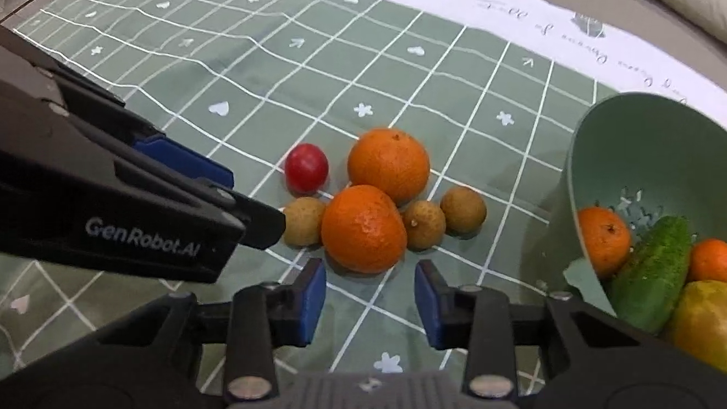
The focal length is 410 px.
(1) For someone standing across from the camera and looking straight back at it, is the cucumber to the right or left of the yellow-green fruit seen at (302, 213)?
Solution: Left.
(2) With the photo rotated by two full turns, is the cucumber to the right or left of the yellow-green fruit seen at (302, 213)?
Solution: Right.
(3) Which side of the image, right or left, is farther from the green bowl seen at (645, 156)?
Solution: Left.
